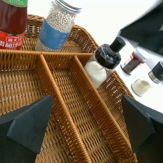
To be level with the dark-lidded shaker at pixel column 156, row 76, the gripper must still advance 19.5 centimetres.
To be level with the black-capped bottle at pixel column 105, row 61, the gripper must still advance 12.9 centimetres.
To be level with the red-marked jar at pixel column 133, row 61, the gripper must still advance 28.5 centimetres.
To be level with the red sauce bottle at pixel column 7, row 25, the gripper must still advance 11.2 centimetres.
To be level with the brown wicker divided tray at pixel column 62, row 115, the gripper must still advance 1.6 centimetres.
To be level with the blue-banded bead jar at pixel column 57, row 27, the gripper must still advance 17.2 centimetres.
